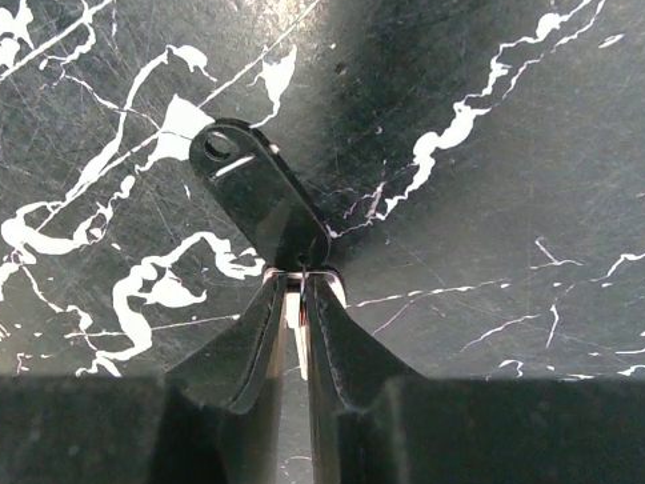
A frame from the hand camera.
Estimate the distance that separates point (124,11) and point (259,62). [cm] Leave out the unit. 3.2
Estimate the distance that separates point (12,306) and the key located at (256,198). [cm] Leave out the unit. 11.9
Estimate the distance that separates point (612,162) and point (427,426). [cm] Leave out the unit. 9.8
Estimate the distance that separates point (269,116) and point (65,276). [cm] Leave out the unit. 10.0
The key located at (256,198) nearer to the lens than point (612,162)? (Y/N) N
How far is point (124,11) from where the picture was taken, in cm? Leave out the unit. 11.0
